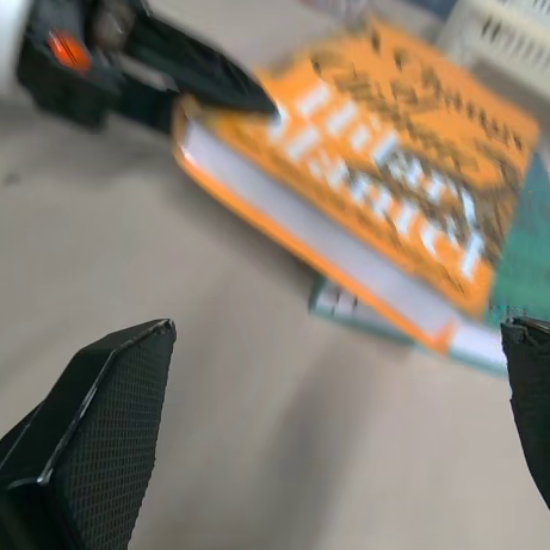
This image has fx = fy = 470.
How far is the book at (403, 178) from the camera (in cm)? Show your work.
Actual span ≈ 16.0 cm
Endpoints: (255, 74), (500, 247)
Apparent span = √((500 − 255)² + (247 − 74)²) = 300 px
Distance = focal length × actual span / apparent span = 470 × 16.0 / 300 = 25.1 cm
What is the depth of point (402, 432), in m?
0.22
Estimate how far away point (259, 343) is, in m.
0.23
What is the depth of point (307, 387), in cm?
21.9
